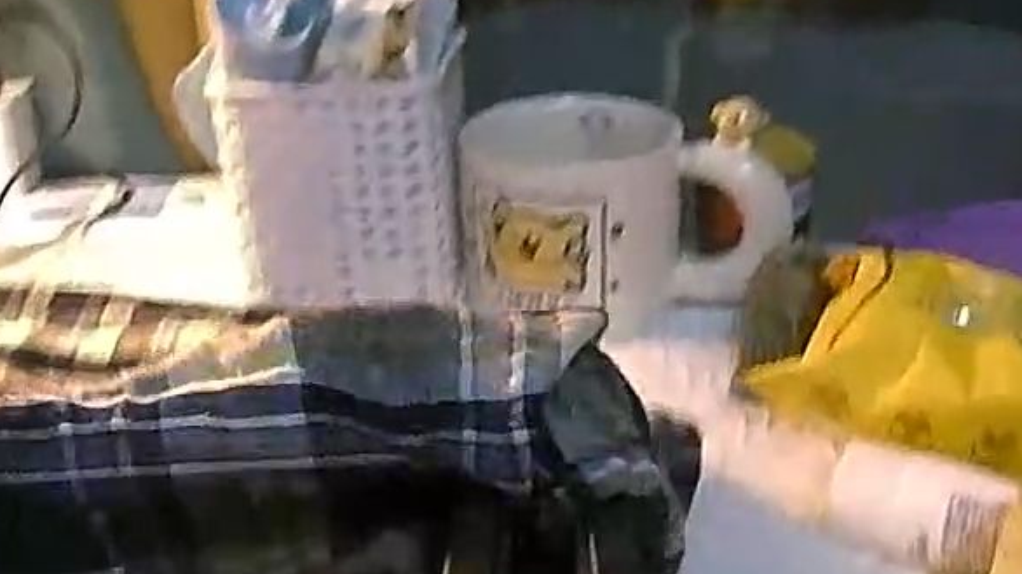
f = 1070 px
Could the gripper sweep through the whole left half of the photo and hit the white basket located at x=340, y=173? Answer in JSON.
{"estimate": "yes"}
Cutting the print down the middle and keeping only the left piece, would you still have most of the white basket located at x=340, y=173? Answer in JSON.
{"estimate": "yes"}
